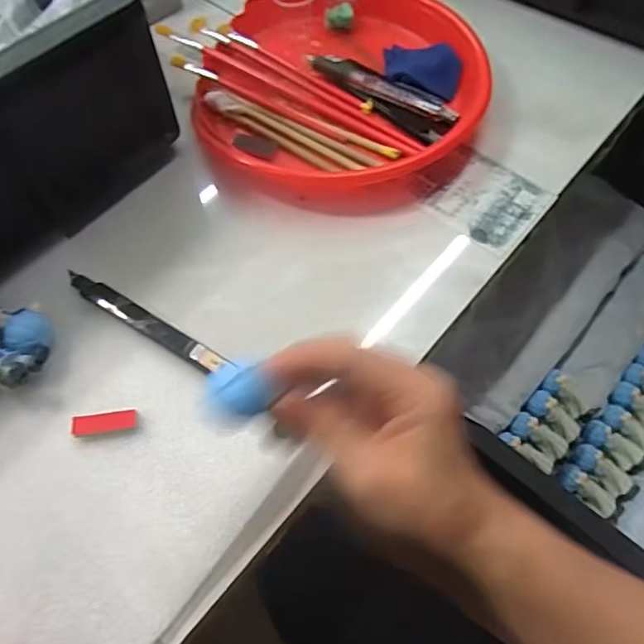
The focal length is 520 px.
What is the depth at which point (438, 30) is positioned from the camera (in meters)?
0.473

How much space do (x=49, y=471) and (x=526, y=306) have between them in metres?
0.467

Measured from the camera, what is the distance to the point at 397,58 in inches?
18.60

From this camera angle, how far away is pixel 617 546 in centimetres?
43.1

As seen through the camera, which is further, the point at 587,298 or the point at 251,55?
the point at 587,298

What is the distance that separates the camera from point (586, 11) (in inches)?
19.24

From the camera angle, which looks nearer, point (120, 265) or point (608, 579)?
point (608, 579)

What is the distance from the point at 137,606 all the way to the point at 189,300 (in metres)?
0.185

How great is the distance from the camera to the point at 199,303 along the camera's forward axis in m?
0.361

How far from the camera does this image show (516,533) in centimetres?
24.0

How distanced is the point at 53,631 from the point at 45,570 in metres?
0.030

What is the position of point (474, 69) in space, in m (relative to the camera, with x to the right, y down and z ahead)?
(0.129, -0.213, 0.441)

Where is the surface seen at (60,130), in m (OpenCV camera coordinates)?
(-0.172, -0.125, 0.341)

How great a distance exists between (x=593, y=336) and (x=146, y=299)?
47.3cm

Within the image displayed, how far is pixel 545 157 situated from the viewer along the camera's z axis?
42.7 centimetres

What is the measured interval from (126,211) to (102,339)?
4.35 inches

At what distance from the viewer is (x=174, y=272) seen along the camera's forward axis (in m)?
0.372

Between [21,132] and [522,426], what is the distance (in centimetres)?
48.1

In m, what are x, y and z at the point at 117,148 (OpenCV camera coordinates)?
(-0.149, -0.126, 0.380)

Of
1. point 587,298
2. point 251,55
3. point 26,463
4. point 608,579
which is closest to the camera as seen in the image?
point 608,579

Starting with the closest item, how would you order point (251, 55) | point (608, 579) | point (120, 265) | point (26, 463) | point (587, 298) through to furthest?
point (608, 579), point (26, 463), point (120, 265), point (251, 55), point (587, 298)

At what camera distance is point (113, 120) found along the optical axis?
365 millimetres

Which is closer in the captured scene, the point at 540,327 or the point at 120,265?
the point at 120,265
